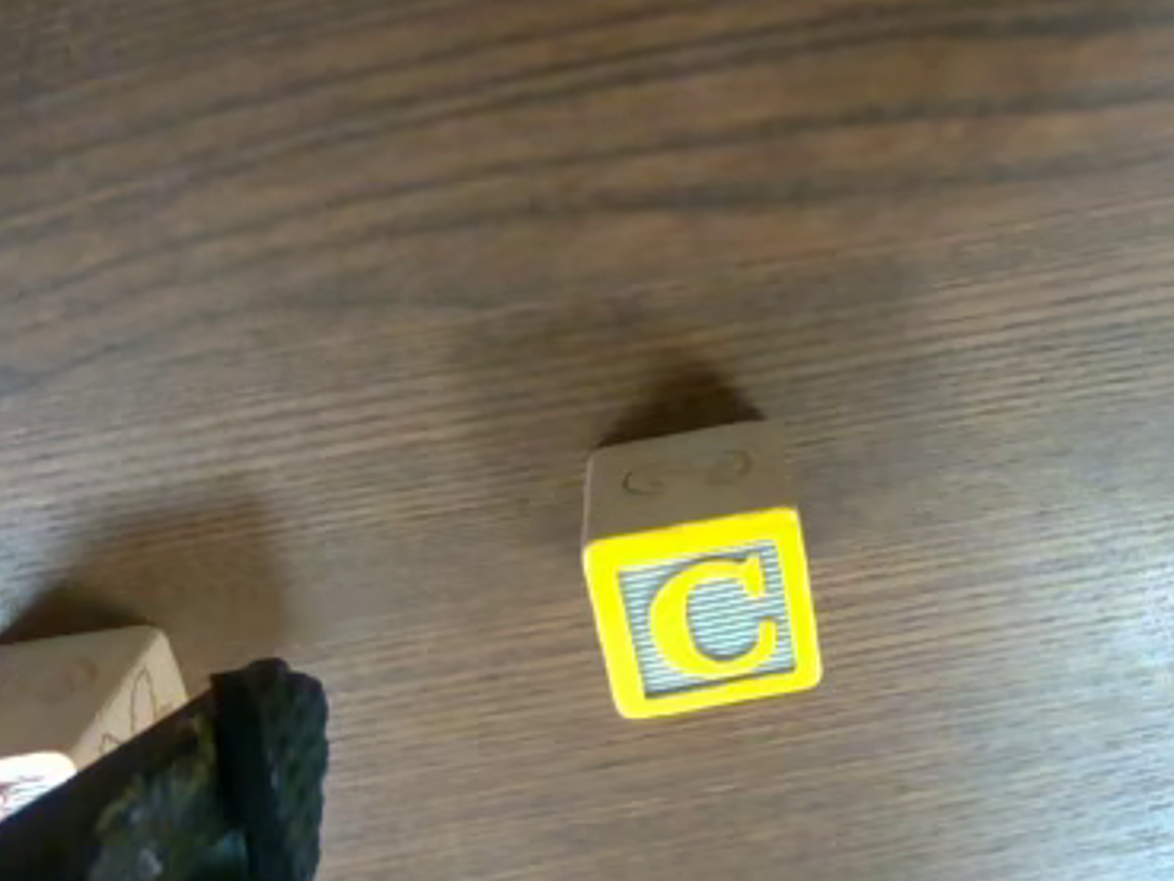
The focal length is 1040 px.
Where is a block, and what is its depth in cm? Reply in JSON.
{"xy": [693, 534], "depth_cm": 13.9}
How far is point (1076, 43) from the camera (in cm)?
15.2
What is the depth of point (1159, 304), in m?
0.167
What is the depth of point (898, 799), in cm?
19.5
